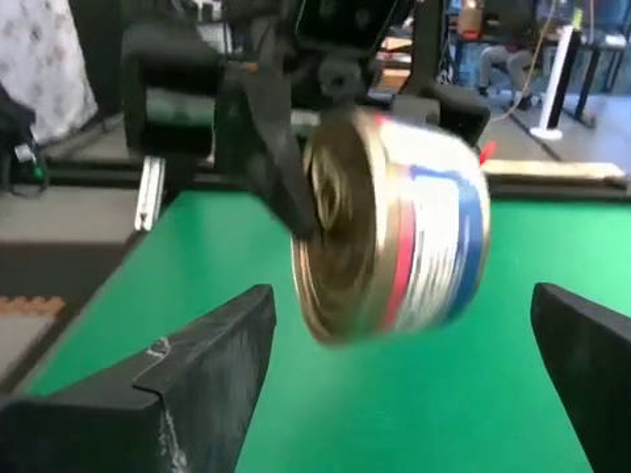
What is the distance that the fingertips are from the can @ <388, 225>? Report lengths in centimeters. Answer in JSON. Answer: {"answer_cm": 2.7}
